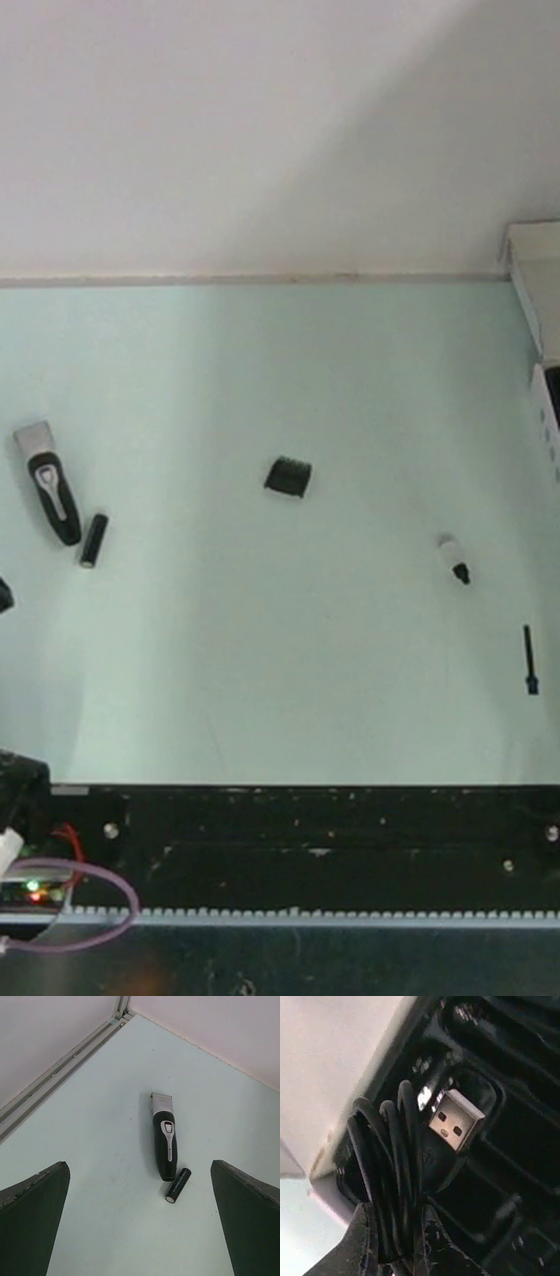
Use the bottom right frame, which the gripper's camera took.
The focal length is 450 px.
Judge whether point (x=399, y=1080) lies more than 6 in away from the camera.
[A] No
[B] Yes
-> [B] Yes
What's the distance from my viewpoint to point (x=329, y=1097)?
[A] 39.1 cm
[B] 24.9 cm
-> [B] 24.9 cm
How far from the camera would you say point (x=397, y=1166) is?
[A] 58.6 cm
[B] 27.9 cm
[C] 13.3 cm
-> [C] 13.3 cm
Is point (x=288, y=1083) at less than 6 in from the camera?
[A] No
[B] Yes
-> [A] No
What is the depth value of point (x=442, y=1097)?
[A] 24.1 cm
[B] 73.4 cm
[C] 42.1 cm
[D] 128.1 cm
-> [A] 24.1 cm
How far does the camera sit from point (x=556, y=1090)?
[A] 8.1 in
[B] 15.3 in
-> [A] 8.1 in
